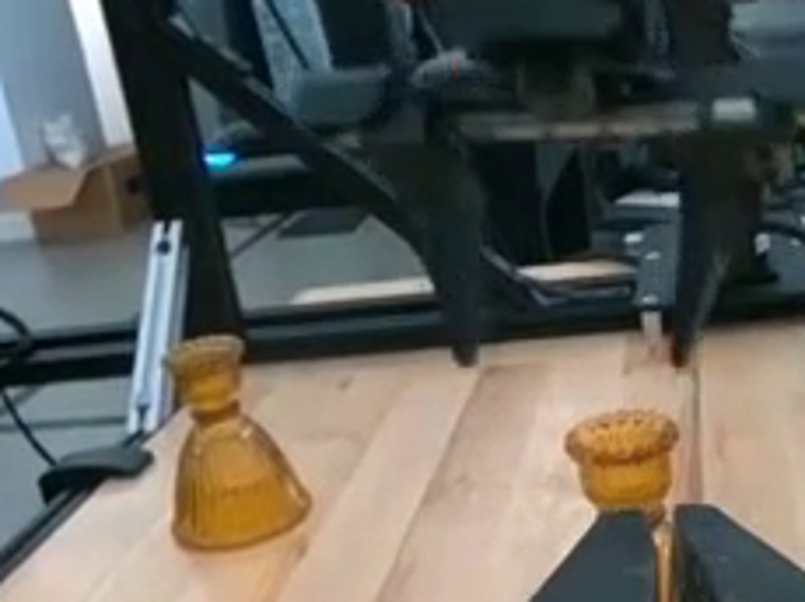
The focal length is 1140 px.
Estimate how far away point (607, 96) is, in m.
0.361
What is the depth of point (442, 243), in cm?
37.9
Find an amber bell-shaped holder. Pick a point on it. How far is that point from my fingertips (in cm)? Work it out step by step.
Where the fingertips would meet: at (665, 553), depth ≈ 10.9 cm
Amber bell-shaped holder: at (239, 495), depth ≈ 54.5 cm
Ahead = object depth − fingertip depth = 54.5 − 10.9 = 43.6 cm
Right of the fingertips ≈ -16.2 cm
Down from the fingertips ≈ 4.6 cm
Straight-line distance = √(ahead² + right² + down²) = √(43.6² + (-16.2)² + 4.6²) = 46.7 cm
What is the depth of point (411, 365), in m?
0.758
